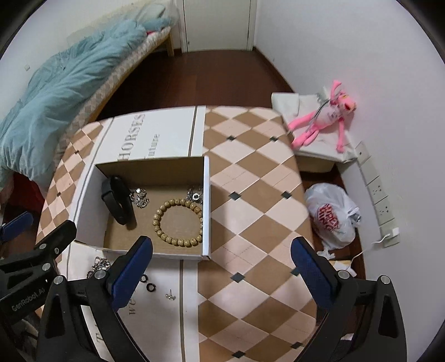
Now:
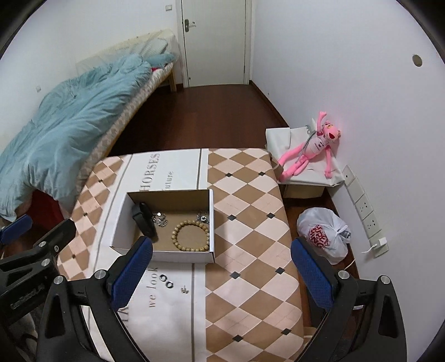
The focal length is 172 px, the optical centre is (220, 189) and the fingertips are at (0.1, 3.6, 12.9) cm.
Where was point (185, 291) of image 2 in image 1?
[171, 297]
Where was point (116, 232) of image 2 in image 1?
[80, 216]
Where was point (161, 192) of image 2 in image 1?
[142, 161]
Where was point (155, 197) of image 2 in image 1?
[133, 168]
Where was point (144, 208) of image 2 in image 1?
[117, 184]
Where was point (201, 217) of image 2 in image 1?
[192, 195]
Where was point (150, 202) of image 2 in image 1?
[126, 176]
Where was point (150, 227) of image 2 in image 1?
[124, 209]
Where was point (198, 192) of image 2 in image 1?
[190, 160]
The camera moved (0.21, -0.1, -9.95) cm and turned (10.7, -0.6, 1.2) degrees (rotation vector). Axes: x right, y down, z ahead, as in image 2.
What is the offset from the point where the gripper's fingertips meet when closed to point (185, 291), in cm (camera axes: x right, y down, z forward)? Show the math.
In image 1: (171, 297)
Lens distortion: large, but it mostly cancels out here
Corrected for the turn = (171, 297) rotated by (-10.7, 0.6, -1.2) degrees = (169, 349)
Disparity in y = 349 - 291 = 58 px
Pixels from centre = 349 - 189 = 160 px
Depth = (focal length * move down - pixels from centre * move ahead) / disparity = (172 * (-0.1) - 160 * (-9.95)) / 58 = (-17.2 - (-1592)) / 58 = 1574.8 / 58 = 27.2 cm
Right of the camera ~ -6.5 cm
Down from the camera ~ 18.8 cm
From the fingertips = (right, down, depth) - fingertips = (-6.5, 18.8, 27.2) - (0.1, 3.6, 12.9) = (-6.6, 15.2, 14.3) cm
Between the fingers? no
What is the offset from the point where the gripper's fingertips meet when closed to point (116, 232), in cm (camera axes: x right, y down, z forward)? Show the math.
In image 1: (80, 216)
Lens distortion: too large to triangulate
Depth ~ 26.2 cm
Right of the camera ~ -18.8 cm
Down from the camera ~ 7.7 cm
From the fingertips = (right, down, depth) - fingertips = (-18.8, 7.7, 26.2) - (0.1, 3.6, 12.9) = (-18.9, 4.1, 13.3) cm
Between the fingers? no
